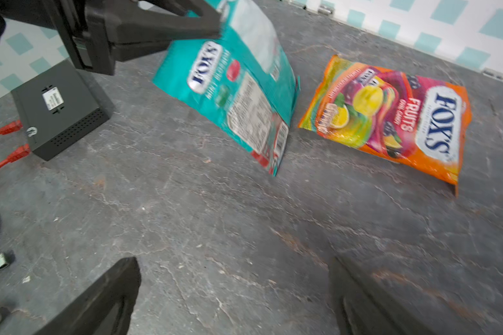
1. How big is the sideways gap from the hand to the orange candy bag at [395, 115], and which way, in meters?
0.190 m right
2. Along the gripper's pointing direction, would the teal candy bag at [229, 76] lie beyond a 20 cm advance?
no
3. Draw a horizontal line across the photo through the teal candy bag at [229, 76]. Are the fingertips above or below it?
below
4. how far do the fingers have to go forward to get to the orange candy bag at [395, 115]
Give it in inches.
around 7.3 in
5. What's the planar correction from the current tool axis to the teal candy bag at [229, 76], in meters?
0.004 m left, then 0.059 m up
